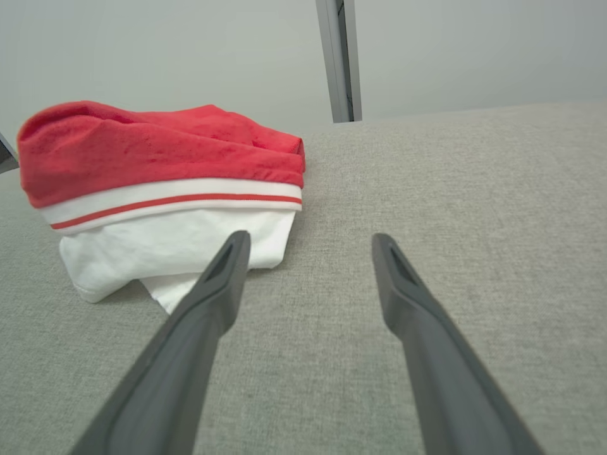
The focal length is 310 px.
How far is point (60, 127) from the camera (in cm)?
15.3
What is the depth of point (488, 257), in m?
0.174
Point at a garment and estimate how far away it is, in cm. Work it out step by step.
Location: (147, 182)
Edges: (31, 204), (295, 212)
Apparent size = sqrt((295 - 31)^2 + (212 - 204)^2) = 264 px
Physical size ≈ 14.7 cm
Distance from the camera = focal length * physical size / apparent size = 310 * 14.7 / 264 = 17.3 cm
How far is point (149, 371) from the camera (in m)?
0.060
